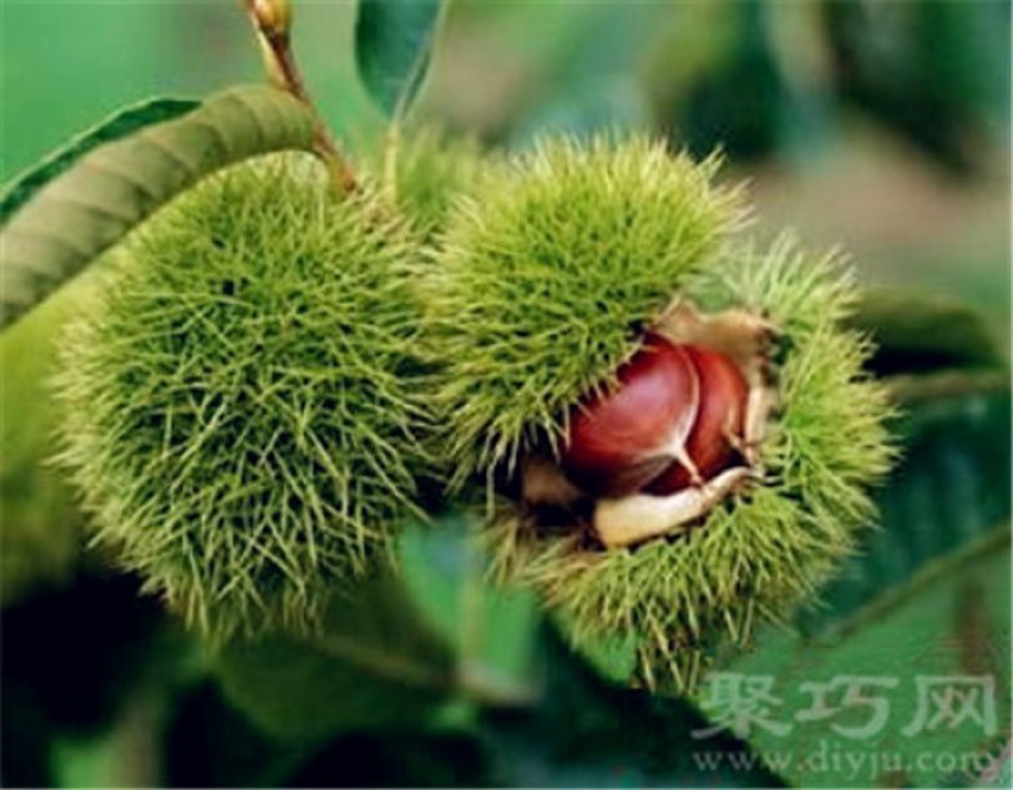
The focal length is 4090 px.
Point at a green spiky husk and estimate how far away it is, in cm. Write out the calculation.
Location: (249, 395)
Edge pixels: (218, 635), (286, 156)
Span in the image = sqrt((286 - 218)^2 + (635 - 156)^2) = 484 px
Physical span: about 7.2 cm
Distance = focal length * physical span / span in the image = 4090 * 7.2 / 484 = 60.8 cm
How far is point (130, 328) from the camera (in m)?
0.608
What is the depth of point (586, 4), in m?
0.867
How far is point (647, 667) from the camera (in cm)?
61.8
